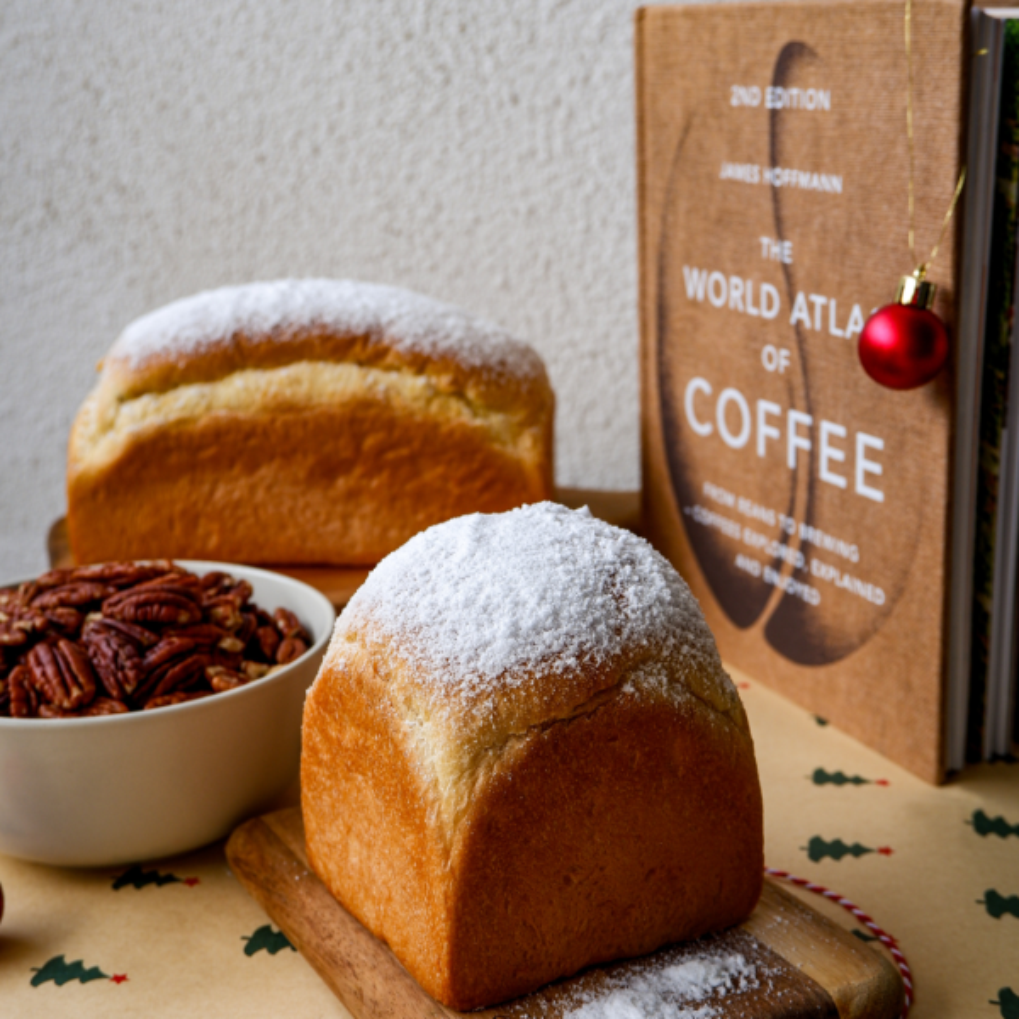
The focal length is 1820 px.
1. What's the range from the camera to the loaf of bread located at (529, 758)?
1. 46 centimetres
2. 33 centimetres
1. 46 centimetres
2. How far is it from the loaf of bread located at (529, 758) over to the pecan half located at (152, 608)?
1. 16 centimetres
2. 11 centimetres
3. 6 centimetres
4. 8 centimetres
1. 16 centimetres
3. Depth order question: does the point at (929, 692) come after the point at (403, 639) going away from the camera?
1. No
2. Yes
2. Yes
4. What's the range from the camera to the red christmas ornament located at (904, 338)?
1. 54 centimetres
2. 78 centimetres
1. 54 centimetres
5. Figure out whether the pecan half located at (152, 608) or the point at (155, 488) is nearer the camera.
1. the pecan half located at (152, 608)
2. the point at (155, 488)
1. the pecan half located at (152, 608)
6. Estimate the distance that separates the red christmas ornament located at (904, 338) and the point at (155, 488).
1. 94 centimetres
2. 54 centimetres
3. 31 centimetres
3. 31 centimetres
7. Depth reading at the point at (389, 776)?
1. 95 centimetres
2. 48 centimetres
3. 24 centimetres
2. 48 centimetres
